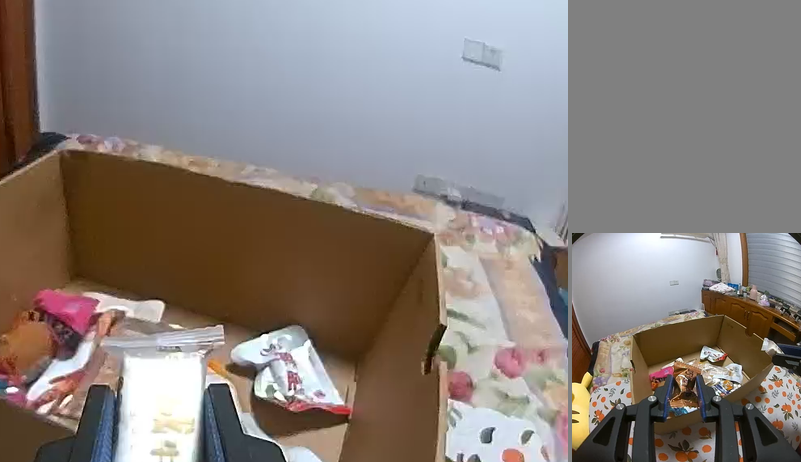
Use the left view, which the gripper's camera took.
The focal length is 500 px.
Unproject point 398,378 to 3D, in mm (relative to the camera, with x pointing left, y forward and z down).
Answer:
(-70, 279, 84)

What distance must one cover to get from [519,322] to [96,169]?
0.93 metres

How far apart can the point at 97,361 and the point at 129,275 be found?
11.8cm

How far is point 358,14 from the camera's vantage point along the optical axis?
6.010 ft

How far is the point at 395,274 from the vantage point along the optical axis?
1.174 ft

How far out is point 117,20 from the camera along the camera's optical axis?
1.96 m

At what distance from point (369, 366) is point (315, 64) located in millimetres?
1774

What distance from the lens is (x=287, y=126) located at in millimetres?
2097

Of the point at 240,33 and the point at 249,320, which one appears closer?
the point at 249,320

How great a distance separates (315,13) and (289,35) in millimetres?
144

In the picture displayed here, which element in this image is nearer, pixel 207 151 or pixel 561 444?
pixel 561 444

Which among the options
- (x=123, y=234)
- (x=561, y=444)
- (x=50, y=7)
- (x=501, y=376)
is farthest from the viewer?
(x=50, y=7)

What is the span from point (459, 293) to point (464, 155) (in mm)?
1153

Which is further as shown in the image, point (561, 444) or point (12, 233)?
point (561, 444)

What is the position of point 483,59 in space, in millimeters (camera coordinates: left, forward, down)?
(-840, 1828, -688)

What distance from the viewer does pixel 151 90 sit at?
2091 millimetres

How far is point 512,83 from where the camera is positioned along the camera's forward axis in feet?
6.07

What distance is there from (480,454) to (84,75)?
7.361 feet

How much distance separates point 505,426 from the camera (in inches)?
13.95

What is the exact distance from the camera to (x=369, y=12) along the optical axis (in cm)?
182.5

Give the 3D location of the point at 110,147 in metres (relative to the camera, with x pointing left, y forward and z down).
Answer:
(0.472, 1.307, -0.237)

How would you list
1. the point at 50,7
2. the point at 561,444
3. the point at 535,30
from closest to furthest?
1. the point at 561,444
2. the point at 535,30
3. the point at 50,7

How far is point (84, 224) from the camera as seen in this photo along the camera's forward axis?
1.320 feet
